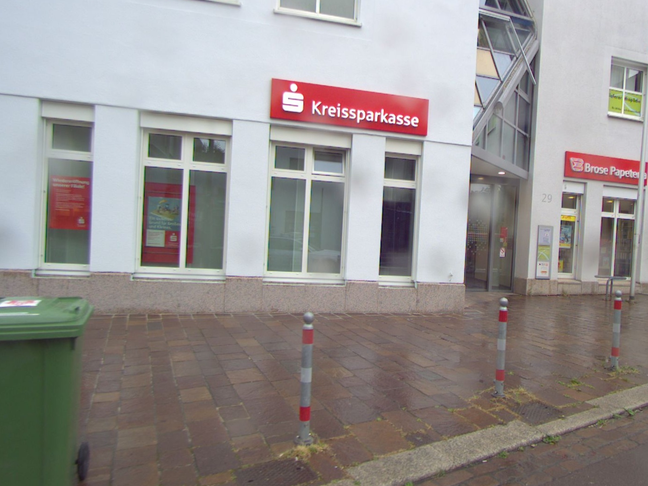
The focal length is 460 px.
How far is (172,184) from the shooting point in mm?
8419

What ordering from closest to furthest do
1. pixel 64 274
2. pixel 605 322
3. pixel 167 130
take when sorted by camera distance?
pixel 605 322 → pixel 64 274 → pixel 167 130

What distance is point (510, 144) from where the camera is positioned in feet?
36.4

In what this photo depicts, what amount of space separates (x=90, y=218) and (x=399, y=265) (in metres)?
5.43

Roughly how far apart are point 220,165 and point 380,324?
3.98 m

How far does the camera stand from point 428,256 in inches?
340

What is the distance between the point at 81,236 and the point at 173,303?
1.90m

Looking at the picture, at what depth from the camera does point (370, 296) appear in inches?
334

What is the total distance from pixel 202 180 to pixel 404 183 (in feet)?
12.5

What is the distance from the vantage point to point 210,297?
8087 mm

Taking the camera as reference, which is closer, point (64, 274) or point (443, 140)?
point (64, 274)

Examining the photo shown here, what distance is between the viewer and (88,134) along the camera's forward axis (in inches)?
308

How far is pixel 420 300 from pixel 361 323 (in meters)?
1.24

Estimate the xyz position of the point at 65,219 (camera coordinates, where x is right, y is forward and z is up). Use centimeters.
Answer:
(-422, 804, 36)

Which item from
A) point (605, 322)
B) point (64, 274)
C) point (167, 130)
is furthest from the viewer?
point (167, 130)

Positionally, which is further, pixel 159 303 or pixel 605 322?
pixel 159 303

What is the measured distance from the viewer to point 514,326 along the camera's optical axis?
12097mm

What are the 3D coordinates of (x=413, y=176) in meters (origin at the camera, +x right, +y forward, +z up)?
(1.74, 8.78, 1.24)

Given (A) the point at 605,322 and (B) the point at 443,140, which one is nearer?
(A) the point at 605,322

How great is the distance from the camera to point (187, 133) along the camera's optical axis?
8.18 metres

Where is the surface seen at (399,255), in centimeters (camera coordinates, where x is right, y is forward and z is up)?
(149, 883, -24)

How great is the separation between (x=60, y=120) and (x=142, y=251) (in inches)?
95.5

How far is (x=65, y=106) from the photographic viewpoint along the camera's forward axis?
7.79 m
